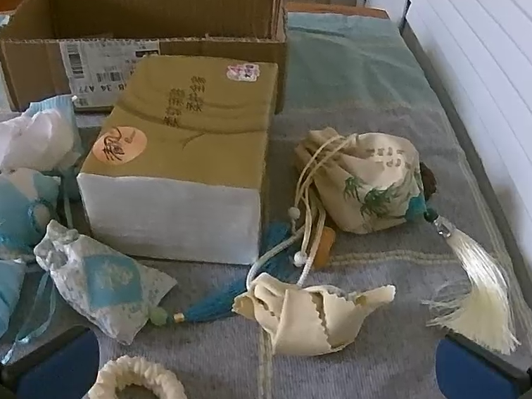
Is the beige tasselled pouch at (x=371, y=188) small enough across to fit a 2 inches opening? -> No
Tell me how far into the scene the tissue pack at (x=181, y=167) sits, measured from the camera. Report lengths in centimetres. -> It's 26.0 centimetres away.
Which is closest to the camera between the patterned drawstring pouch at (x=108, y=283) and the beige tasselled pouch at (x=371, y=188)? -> I'd say the patterned drawstring pouch.
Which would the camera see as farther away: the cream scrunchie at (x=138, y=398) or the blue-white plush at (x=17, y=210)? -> My answer is the blue-white plush.
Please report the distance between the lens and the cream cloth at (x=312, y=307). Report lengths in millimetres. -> Roughly 236 millimetres.
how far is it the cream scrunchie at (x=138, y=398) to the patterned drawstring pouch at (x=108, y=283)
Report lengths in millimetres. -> Just about 60 millimetres.
